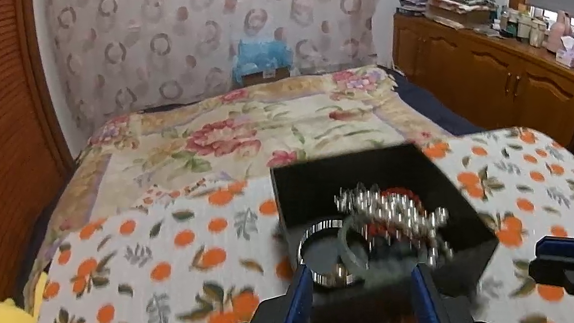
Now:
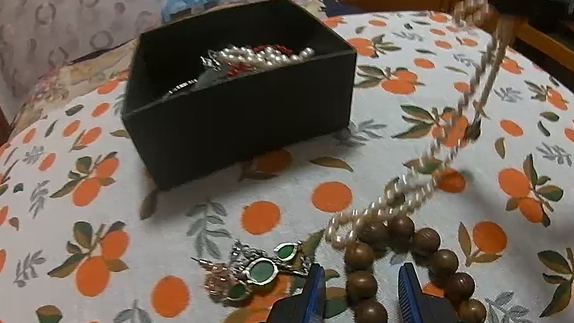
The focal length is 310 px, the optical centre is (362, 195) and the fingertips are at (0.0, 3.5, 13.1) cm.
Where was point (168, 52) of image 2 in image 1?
[302, 192]
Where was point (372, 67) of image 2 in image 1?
[484, 213]
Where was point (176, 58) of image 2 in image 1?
[309, 198]
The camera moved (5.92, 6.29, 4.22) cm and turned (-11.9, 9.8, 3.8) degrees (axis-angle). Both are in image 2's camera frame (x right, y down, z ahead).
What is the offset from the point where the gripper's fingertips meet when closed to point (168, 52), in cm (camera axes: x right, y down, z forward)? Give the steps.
Same point in image 1: (302, 192)
Lens distortion: too large to triangulate
Estimated depth ≈ 19.0 cm
Right of the camera ≈ -15.4 cm
Down from the camera ≈ -11.3 cm
From the fingertips = (right, down, depth) - fingertips = (-15.4, -11.3, 19.0) - (0.0, 3.5, 13.1) = (-15.4, -14.8, 5.9) cm
Between the fingers? no
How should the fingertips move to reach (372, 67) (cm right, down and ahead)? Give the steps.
Same point in image 1: (484, 213)
Lens distortion: too large to triangulate
Estimated depth ≈ 25.6 cm
Right of the camera ≈ 0.9 cm
Down from the camera ≈ -11.3 cm
From the fingertips = (right, down, depth) - fingertips = (0.9, -11.3, 25.6) - (0.0, 3.5, 13.1) = (0.9, -14.8, 12.5) cm
Between the fingers? no
